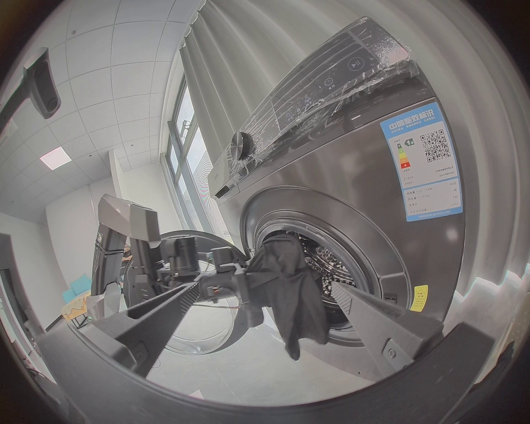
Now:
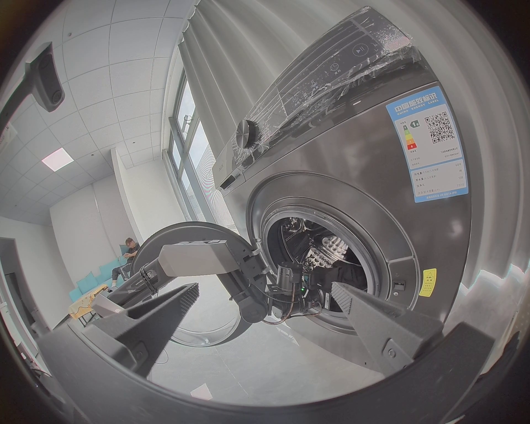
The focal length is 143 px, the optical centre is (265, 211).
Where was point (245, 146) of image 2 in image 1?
[239, 158]
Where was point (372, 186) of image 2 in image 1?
[364, 204]
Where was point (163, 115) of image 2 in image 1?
[162, 119]
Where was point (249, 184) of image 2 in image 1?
[243, 195]
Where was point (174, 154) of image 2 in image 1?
[172, 159]
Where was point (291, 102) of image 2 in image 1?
[285, 117]
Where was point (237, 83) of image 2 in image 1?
[236, 91]
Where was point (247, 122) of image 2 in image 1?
[241, 134]
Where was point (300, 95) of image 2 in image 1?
[293, 109]
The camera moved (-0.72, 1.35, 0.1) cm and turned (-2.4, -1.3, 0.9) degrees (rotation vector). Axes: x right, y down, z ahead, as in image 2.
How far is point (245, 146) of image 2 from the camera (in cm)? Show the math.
In image 1: (239, 158)
Lens distortion: small
With the camera's turn undone = (239, 158) rotated by (2.4, 1.3, -0.9) degrees = (241, 152)
Parallax in y = 152 - 146 = 6 px, too small to triangulate
Estimated depth ≈ 26.6 cm
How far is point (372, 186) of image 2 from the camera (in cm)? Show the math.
In image 1: (364, 204)
Lens distortion: too large to triangulate
Estimated depth ≈ 14.8 cm
